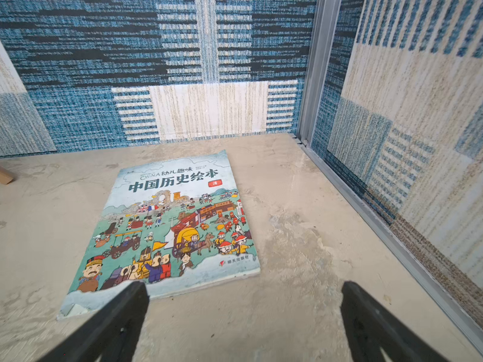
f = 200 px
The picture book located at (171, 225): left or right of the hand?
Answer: left
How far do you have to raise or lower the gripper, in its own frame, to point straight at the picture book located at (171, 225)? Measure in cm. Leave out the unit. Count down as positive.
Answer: 8.2
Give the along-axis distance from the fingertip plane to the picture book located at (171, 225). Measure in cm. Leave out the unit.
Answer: 15.0
